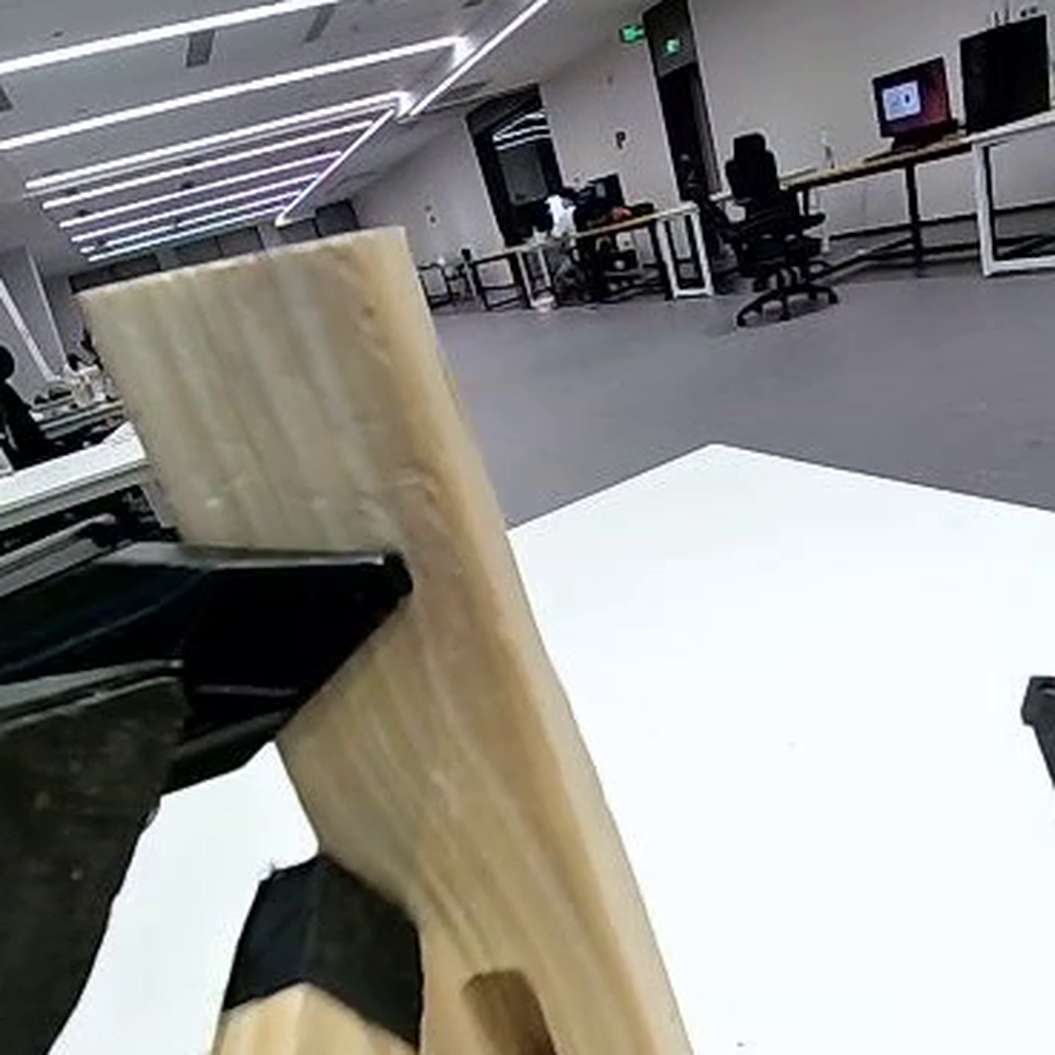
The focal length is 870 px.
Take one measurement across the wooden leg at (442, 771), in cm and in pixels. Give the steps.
Real size ≈ 3.8 cm
Edge pixels: (312, 818), (571, 725)
Apparent size = sqrt((571 - 312)^2 + (818 - 725)^2) = 275 px
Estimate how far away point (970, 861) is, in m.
0.302
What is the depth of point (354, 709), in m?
0.113
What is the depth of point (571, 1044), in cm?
12.2
